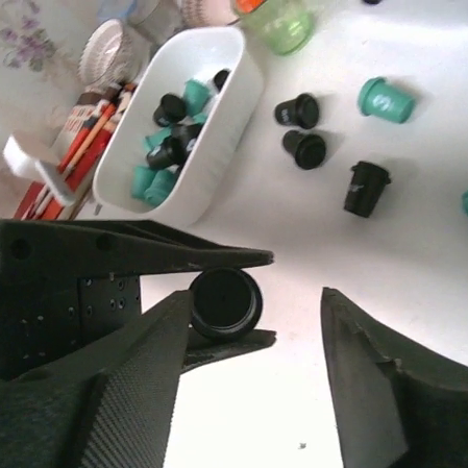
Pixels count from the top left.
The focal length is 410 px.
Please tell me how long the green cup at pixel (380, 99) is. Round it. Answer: around 2 inches
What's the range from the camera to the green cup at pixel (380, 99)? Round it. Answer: around 14 inches
